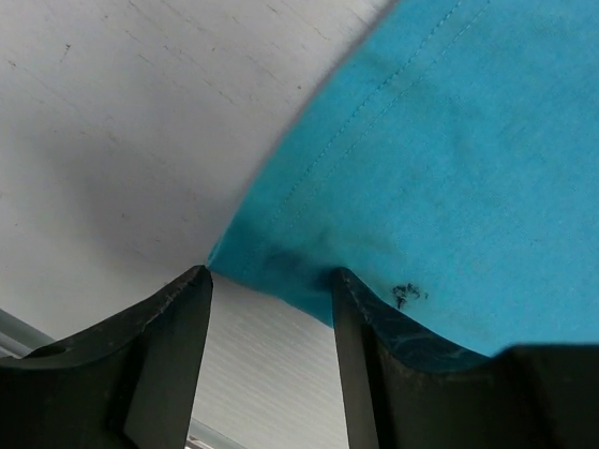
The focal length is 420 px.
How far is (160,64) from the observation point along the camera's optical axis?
0.400 ft

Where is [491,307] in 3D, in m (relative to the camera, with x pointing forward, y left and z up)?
(0.155, -0.070, -0.030)

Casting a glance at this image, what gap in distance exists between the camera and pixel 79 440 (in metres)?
0.061

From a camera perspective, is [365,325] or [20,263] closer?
[365,325]

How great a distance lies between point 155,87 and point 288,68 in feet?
0.132

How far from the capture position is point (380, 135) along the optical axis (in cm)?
12.9

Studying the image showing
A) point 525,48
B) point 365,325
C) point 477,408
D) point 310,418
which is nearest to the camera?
point 477,408

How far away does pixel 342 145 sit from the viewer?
130 mm

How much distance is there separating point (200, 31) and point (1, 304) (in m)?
0.132

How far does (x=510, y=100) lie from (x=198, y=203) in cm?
10.1

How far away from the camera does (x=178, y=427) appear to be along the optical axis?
106 millimetres

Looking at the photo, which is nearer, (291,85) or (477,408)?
(477,408)

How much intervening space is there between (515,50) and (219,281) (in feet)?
0.387

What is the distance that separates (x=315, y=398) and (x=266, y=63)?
133 mm

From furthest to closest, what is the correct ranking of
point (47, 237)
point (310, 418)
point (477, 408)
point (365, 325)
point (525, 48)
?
point (310, 418)
point (47, 237)
point (525, 48)
point (365, 325)
point (477, 408)

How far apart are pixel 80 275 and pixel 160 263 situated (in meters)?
0.032

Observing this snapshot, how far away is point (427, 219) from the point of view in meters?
0.141

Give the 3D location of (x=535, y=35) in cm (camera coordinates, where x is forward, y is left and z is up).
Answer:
(11.7, -6.4, 5.1)

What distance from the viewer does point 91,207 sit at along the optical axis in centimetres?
14.2

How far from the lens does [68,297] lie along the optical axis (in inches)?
6.22

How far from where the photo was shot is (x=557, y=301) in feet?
0.502

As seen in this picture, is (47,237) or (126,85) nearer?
(126,85)

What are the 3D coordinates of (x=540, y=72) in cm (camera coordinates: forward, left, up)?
(12.0, -6.8, 4.3)
